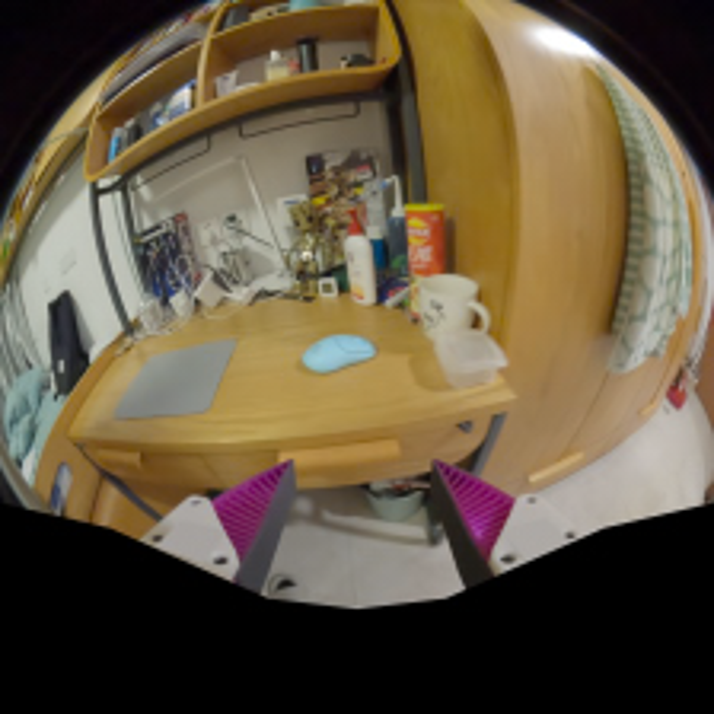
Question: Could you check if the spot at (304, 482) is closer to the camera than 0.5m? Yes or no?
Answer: yes

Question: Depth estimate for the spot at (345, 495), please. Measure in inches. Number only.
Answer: 38.0

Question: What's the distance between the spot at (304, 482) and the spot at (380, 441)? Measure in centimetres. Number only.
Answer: 12.6

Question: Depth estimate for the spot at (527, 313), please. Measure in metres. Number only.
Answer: 0.330

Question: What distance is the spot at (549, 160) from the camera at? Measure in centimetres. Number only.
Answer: 20.2

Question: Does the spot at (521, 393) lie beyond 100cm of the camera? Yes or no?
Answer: no

